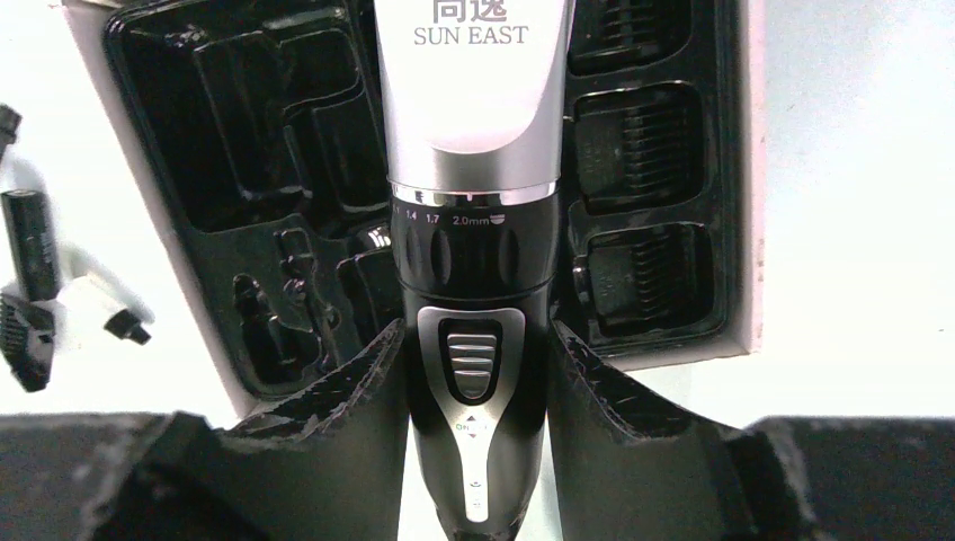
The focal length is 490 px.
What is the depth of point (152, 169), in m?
0.217
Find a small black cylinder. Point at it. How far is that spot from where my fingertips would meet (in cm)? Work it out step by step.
Where the fingertips would meet: pixel (479, 328), depth ≈ 14.9 cm
Small black cylinder: pixel (25, 202), depth ≈ 27.2 cm
Forward = object depth − fingertip depth = 27.2 − 14.9 = 12.3 cm
Right of the fingertips ≈ -25.8 cm
Down from the fingertips ≈ -5.7 cm
Distance = √(forward² + right² + down²) = √(12.3² + (-25.8)² + (-5.7)²) = 29.1 cm
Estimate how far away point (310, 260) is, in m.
0.235
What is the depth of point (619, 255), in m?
0.228
